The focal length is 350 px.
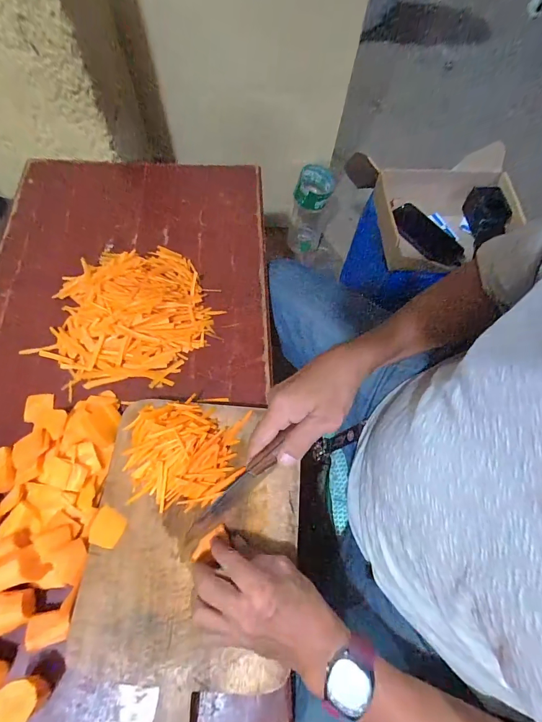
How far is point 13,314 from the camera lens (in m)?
0.543

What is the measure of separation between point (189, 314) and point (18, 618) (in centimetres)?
40.6

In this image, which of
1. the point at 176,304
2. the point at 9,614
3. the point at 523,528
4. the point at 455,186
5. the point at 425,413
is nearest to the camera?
the point at 523,528

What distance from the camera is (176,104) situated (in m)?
0.793

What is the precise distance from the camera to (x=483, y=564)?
0.226m

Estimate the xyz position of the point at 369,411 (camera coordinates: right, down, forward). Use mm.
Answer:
(137, 70, 485)

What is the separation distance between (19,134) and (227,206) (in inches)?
15.71

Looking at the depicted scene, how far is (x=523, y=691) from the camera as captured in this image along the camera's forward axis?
20.2 cm

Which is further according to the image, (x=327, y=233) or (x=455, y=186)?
(x=327, y=233)

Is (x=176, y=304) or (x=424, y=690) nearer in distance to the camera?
(x=424, y=690)

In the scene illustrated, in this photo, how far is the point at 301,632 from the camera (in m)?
0.325

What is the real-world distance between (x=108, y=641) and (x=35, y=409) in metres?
0.290

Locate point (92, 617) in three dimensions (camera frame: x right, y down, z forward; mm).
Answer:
(-188, 271, 369)

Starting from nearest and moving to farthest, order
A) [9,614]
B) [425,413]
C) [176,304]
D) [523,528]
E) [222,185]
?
[523,528] < [425,413] < [9,614] < [176,304] < [222,185]

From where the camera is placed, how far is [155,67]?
2.258 feet

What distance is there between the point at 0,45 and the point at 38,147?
0.171m

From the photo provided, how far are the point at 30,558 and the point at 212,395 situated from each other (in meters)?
0.270

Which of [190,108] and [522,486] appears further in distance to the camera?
[190,108]

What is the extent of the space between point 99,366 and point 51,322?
149 millimetres

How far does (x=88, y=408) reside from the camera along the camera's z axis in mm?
473

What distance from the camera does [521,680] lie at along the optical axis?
0.662 ft

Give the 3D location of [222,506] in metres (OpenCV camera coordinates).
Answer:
(-0.057, 0.173, 0.416)

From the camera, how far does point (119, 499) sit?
0.416m
